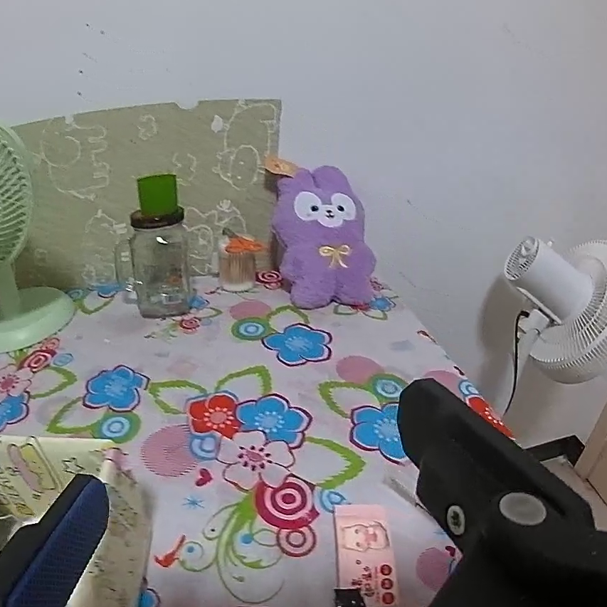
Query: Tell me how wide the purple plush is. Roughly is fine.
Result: Approx. 12 cm
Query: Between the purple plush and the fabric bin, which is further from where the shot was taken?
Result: The purple plush
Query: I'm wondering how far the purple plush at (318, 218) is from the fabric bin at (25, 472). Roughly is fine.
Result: Approx. 49 cm
